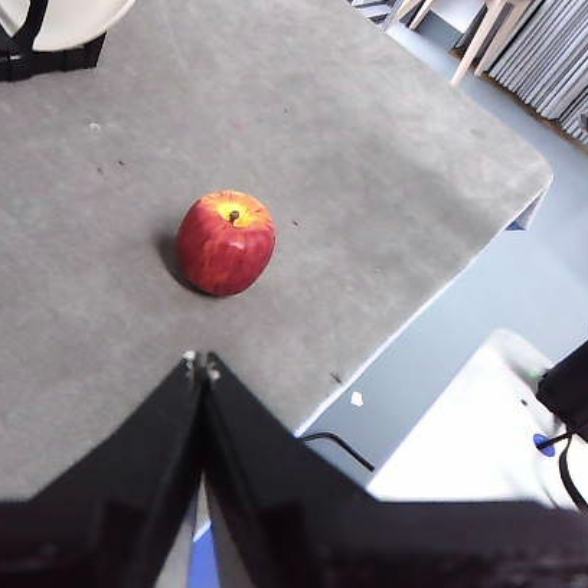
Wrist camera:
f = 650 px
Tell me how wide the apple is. roughly 2.6 in
